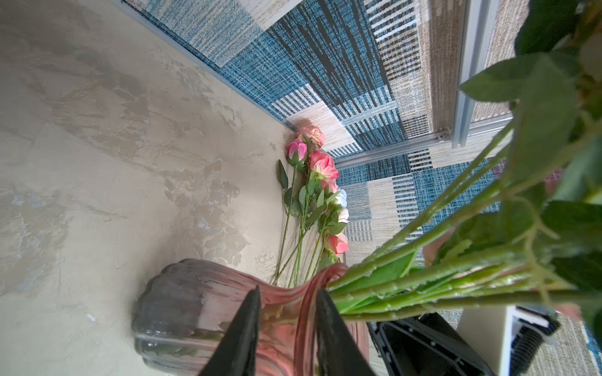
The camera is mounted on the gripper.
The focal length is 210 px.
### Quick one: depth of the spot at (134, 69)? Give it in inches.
about 10.4 inches

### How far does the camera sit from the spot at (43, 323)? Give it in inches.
about 6.8 inches

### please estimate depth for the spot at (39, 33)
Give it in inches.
about 7.9 inches

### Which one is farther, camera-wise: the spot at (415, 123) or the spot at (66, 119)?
the spot at (415, 123)

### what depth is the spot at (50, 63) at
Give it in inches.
about 8.0 inches

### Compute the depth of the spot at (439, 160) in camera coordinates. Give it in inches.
about 25.9 inches

